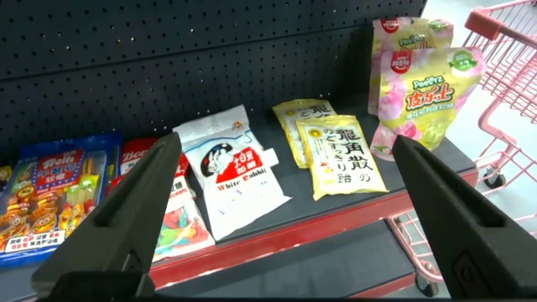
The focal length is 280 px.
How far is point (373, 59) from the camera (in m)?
0.56
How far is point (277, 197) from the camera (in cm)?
45.9
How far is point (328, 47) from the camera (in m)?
0.57
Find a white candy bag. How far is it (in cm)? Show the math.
Pixel: (228, 158)
Opposite edges: (198, 182), (273, 154)
Span in pixels = sqrt((273 - 198)^2 + (182 - 154)^2) = 80 px
Physical span: about 14.0 cm
Depth = focal length * physical span / span in pixels = 280 * 14.0 / 80 = 49.0 cm
